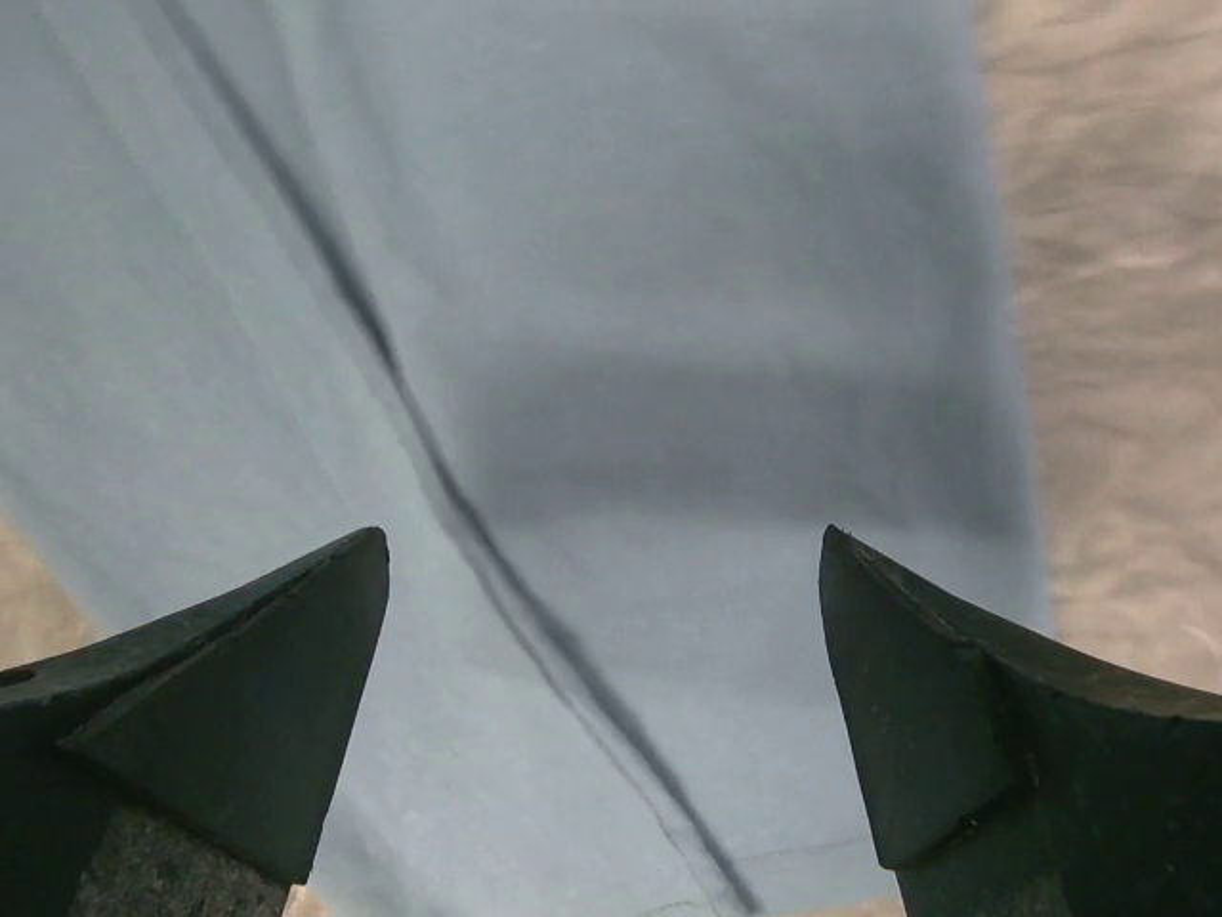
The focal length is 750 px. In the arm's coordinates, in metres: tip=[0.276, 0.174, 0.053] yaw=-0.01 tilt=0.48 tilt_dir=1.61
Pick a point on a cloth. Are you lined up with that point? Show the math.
Cloth: pixel (608, 297)
Going straight down, the gripper lands at: (611, 463)
Offset right in the picture ≈ 0.000 m
Offset up in the picture ≈ 0.041 m
Picture right, in the arm's axes = (cos(yaw), sin(yaw)) = (cos(-0.01), sin(-0.01)) = (1.000, -0.010)
Picture up, in the arm's axes = (-sin(yaw), cos(yaw)) = (0.010, 1.000)
Move = offset right × picture right + offset up × picture up = 0.000 × (1.000, -0.010) + 0.041 × (0.010, 1.000) = (0.000, 0.041) m
Target = tip + move = (0.276, 0.174) + (0.000, 0.041) = (0.276, 0.215) m
Length of the move = √(0.000² + 0.041²) = 0.041 m
Lined up (within 0.02 m)? 0.041 ≥ 0.02, so no
